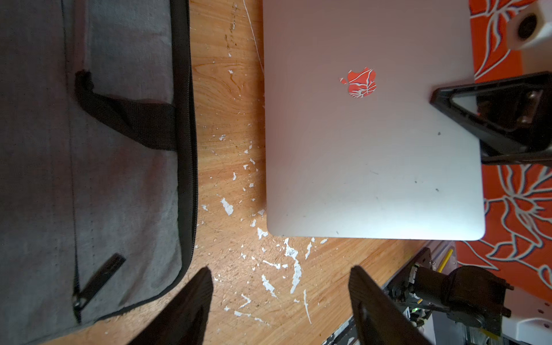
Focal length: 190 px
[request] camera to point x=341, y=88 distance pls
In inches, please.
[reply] The depth is 8.0 in.
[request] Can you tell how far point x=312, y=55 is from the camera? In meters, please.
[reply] It's roughly 0.211 m from the lens.
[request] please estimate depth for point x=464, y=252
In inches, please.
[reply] 24.4 in.
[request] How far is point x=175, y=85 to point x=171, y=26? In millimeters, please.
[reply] Somewhere around 49 mm.
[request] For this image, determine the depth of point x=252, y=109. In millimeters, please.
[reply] About 244 mm from the camera.
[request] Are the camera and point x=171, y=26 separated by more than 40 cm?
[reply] Nope.
